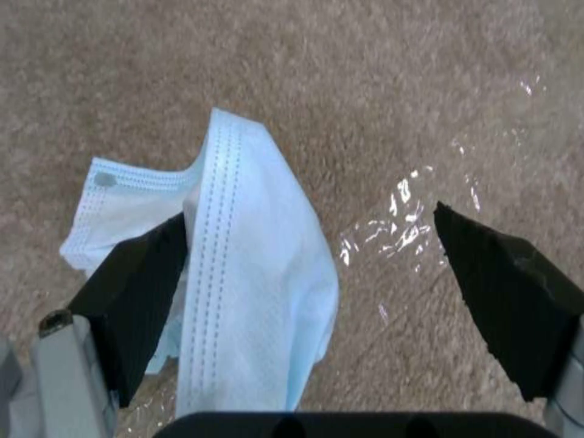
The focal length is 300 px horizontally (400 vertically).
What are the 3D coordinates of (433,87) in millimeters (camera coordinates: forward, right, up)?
(205, 98, 69)

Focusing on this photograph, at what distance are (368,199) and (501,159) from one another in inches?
3.95

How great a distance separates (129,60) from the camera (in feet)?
0.570

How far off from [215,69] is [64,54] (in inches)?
3.29

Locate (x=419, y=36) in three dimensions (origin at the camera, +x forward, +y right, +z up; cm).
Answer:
(20.9, 9.0, 9.7)

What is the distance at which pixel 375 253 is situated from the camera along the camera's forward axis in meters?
0.180

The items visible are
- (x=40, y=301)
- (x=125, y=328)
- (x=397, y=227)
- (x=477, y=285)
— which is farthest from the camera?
(x=397, y=227)

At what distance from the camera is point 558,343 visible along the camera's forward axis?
2.91 inches

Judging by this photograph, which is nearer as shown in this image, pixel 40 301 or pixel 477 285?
pixel 477 285

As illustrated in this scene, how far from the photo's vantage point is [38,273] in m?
0.147

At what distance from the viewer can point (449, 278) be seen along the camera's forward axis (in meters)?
0.186

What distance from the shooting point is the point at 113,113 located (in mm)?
167

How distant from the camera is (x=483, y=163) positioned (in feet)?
0.660

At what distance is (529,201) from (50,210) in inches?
11.46

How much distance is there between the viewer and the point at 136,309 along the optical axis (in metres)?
0.085

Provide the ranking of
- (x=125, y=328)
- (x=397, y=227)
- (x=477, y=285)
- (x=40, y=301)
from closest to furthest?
(x=125, y=328)
(x=477, y=285)
(x=40, y=301)
(x=397, y=227)

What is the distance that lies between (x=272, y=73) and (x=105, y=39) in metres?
0.099

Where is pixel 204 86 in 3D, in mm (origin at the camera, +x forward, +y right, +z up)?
(179, -53, 60)

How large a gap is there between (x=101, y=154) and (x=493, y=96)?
25.4 cm

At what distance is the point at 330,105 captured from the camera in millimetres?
192

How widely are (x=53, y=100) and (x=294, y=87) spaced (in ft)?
0.447

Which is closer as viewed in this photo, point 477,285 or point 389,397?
point 477,285

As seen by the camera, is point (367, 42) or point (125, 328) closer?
point (125, 328)
